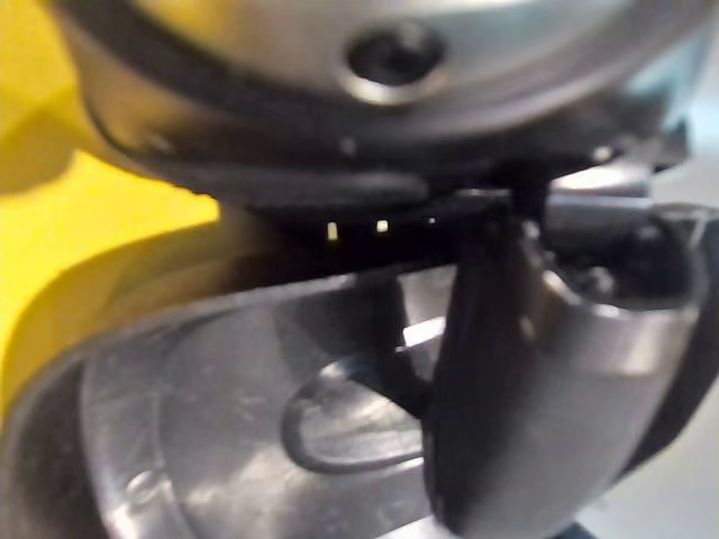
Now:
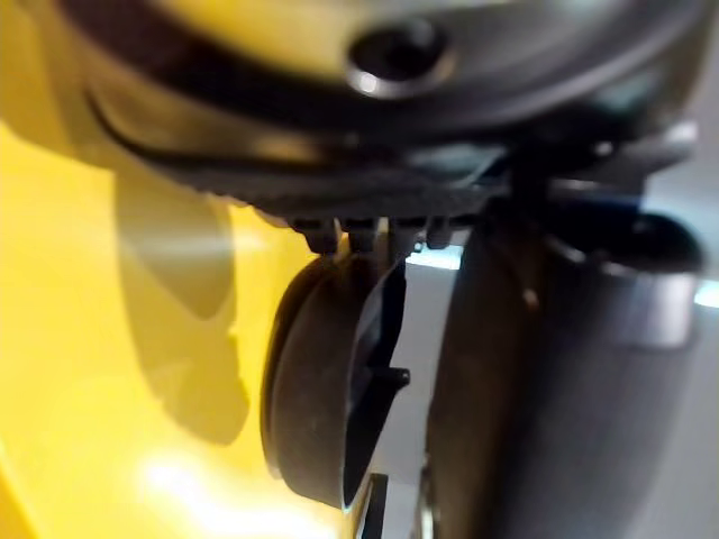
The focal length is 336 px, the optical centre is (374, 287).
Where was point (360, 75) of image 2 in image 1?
moved
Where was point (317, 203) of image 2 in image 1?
on the gripper
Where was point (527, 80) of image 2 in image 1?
moved
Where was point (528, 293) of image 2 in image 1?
on the gripper
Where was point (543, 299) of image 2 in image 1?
on the gripper
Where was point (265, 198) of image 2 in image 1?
on the gripper
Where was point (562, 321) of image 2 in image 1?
on the gripper
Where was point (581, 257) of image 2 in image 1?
on the gripper
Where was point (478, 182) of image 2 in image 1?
on the gripper
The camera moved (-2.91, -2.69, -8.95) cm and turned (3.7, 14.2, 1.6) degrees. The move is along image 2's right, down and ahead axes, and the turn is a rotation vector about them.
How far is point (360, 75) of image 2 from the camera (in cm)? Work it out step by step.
Match in image 1: it moved, so can't triangulate
Estimated depth ≈ 4.4 cm
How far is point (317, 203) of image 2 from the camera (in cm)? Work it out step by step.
Match in image 1: it moves with the camera, so can't triangulate
Estimated depth ≈ 6.7 cm
